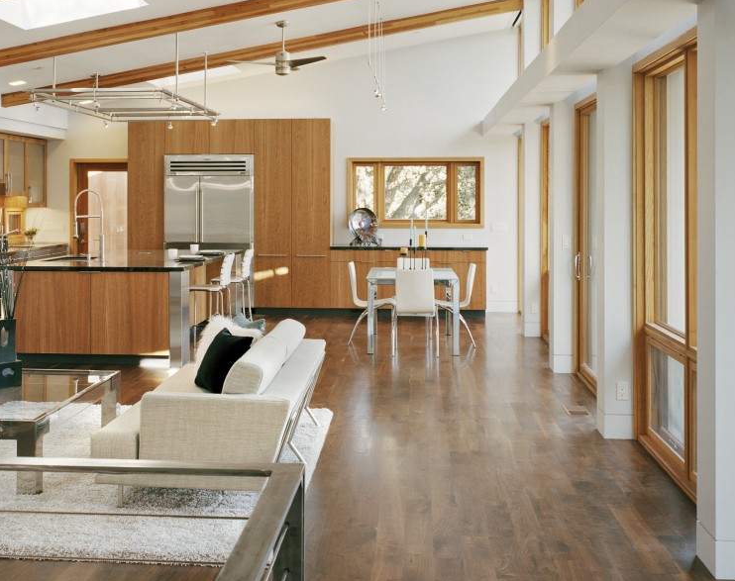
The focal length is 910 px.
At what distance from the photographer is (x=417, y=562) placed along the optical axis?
3675 mm

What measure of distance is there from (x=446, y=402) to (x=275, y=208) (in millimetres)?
5600

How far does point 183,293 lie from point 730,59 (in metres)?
5.50

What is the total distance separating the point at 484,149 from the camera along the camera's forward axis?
477 inches

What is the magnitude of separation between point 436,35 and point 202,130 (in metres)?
3.23

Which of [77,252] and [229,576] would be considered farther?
[77,252]

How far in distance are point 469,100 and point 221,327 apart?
305 inches

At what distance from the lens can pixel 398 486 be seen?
15.3 ft

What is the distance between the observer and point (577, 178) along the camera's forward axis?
7455 mm

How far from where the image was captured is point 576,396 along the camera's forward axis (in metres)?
6.95

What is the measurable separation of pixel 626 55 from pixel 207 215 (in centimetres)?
723

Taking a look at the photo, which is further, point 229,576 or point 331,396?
point 331,396

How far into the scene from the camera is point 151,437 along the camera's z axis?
397 centimetres

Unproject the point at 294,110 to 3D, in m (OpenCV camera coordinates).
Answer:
(-0.98, -2.43, 12.14)

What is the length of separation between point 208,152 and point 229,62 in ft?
11.7

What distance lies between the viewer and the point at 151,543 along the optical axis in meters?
3.71

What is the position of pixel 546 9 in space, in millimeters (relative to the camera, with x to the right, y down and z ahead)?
(1739, -2751, 8904)

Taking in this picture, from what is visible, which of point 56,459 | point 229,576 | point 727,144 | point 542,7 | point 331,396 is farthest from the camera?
point 542,7

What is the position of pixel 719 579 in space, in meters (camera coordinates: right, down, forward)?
(1.31, 1.07, 3.55)

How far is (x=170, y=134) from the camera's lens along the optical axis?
1160 cm

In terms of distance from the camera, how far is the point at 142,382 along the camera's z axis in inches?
283

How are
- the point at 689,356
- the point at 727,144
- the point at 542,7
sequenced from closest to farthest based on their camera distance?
the point at 727,144, the point at 689,356, the point at 542,7
